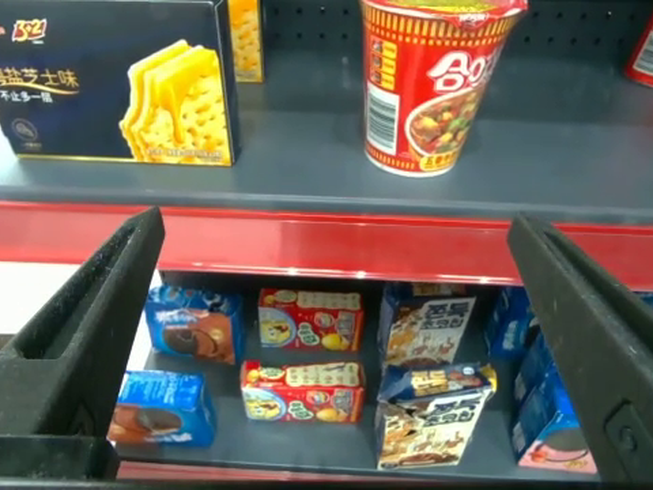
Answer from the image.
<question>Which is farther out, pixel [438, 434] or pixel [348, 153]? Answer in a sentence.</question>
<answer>Pixel [438, 434] is further.</answer>
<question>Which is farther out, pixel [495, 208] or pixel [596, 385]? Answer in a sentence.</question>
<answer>Pixel [495, 208] is further.</answer>
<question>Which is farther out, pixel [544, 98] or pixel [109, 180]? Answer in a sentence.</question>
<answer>Pixel [544, 98] is further.</answer>
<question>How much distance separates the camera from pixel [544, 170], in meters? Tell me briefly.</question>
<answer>Roughly 0.286 m from the viewpoint.</answer>
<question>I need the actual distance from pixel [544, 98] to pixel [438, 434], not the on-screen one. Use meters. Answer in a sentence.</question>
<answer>The distance is about 0.337 m.</answer>
